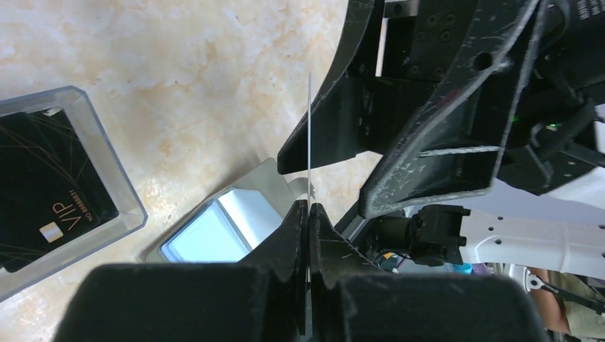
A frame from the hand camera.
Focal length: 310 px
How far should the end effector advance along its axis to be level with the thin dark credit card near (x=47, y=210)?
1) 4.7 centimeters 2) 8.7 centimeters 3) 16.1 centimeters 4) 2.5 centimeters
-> 4
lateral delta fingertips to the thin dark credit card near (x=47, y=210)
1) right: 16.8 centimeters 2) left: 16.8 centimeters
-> 2
